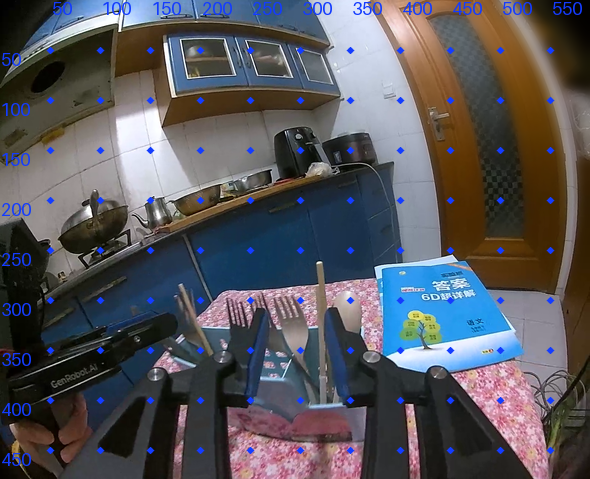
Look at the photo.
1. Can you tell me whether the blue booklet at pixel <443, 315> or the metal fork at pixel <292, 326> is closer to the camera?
The metal fork.
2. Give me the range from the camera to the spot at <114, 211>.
23.2 inches.
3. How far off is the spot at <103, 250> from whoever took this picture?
23.4 inches.
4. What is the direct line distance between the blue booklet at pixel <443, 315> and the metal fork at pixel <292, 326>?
9.3 inches.
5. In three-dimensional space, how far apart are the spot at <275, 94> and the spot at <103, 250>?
44.2 inches.
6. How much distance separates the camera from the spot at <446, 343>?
8.6 inches.
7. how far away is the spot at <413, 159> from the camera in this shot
46.9 inches.
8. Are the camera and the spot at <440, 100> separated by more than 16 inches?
Yep.
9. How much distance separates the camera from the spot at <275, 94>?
42.8 inches.
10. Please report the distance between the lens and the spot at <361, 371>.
2.8 inches.
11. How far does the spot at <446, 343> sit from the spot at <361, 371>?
9.3 inches.
